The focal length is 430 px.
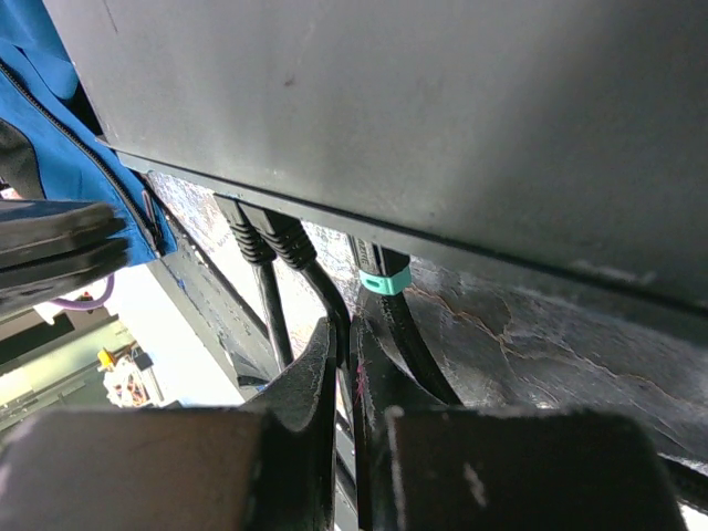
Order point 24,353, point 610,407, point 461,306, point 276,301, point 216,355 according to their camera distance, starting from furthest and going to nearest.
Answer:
1. point 24,353
2. point 216,355
3. point 276,301
4. point 461,306
5. point 610,407

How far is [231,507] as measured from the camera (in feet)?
0.10

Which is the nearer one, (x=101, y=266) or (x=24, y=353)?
(x=101, y=266)

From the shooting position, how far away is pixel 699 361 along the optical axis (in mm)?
72

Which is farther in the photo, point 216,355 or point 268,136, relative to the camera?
point 216,355

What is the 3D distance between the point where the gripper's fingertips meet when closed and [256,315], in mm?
100

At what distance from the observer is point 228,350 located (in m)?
0.29

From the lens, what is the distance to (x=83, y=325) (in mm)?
4830

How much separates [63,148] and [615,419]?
0.32 meters

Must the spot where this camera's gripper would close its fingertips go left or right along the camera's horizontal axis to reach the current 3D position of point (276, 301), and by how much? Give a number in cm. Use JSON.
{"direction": "left", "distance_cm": 2.2}

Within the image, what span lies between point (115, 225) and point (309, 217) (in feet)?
0.12

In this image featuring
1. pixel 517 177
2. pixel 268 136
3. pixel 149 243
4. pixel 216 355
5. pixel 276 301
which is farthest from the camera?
pixel 216 355

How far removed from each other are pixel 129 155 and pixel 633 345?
0.12m

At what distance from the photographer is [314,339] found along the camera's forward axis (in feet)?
0.39

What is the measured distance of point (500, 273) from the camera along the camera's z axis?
4.0 centimetres

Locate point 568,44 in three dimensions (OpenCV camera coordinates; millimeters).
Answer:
(15, -15, 29)

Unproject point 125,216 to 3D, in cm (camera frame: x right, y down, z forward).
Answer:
(-15.7, -3.5, 29.8)

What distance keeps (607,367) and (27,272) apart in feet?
0.34

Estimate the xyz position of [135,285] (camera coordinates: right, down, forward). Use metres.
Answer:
(-0.250, 0.023, 0.497)

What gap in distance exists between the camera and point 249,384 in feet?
0.88

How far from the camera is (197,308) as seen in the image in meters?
0.31

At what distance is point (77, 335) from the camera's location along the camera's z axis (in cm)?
464.5

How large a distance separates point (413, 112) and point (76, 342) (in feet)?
17.96

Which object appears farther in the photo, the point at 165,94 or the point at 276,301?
the point at 276,301

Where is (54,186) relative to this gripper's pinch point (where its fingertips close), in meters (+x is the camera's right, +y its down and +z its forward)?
(-0.194, -0.073, 0.133)

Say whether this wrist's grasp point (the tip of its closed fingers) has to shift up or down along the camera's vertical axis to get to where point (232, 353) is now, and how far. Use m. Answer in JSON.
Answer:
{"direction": "down", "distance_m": 0.037}

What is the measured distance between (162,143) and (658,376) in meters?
0.11
